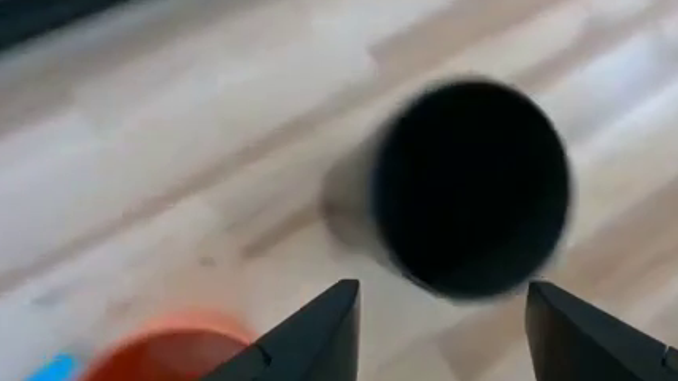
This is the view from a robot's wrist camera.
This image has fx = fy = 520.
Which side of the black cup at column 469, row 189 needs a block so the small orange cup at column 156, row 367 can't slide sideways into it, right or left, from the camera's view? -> Left.
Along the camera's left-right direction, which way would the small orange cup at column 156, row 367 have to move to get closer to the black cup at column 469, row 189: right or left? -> Right.
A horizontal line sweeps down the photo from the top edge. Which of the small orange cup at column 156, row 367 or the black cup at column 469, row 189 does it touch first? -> The black cup.
